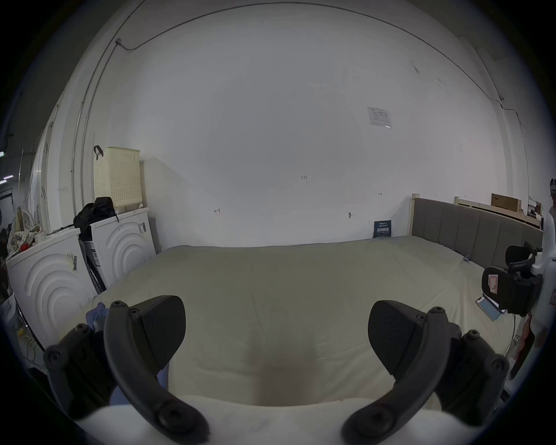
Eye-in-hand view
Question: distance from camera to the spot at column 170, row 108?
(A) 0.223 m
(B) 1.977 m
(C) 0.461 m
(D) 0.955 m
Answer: D

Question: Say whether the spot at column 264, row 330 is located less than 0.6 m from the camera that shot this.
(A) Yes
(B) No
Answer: A

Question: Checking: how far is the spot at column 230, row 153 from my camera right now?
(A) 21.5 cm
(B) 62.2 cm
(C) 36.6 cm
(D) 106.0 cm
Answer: D

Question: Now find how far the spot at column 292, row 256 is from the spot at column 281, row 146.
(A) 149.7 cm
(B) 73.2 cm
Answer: B

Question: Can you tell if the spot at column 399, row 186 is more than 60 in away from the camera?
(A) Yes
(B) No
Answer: B

